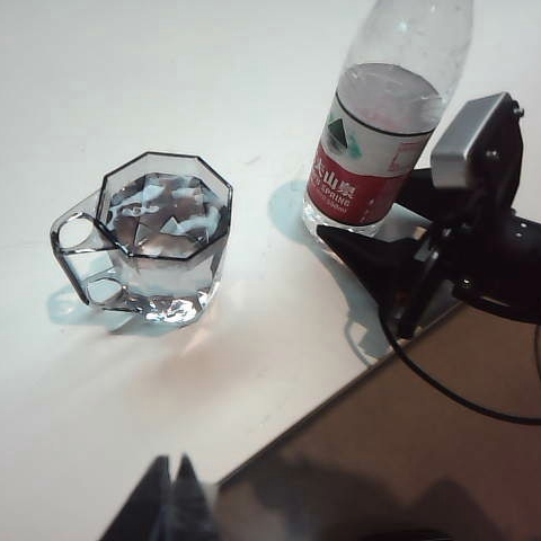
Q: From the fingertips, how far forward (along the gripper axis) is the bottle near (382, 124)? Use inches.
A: 9.5 in
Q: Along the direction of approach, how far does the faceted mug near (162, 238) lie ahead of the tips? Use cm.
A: 21.4 cm
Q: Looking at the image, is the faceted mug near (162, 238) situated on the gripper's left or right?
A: Left
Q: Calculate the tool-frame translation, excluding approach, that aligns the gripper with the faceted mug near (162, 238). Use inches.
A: Left: 1.1 in and down: 2.1 in
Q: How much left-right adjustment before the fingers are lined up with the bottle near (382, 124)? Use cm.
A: Right: 10.1 cm
